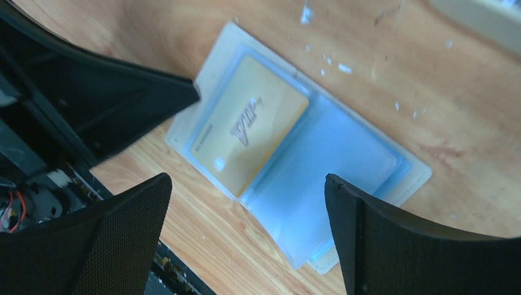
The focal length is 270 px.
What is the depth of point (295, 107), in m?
0.16
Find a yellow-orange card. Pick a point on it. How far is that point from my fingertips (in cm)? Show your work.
Where the fingertips would meet: pixel (247, 180), depth ≈ 14.9 cm
Yellow-orange card: pixel (261, 106), depth ≈ 17.4 cm
Forward = object depth - fingertip depth = 17.4 - 14.9 = 2.5 cm
Right of the fingertips ≈ 0.8 cm
Down from the fingertips ≈ -4.6 cm
Total distance = √(forward² + right² + down²) = √(2.5² + 0.8² + (-4.6)²) = 5.3 cm
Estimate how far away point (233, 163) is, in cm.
18.7
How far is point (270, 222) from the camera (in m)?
0.19
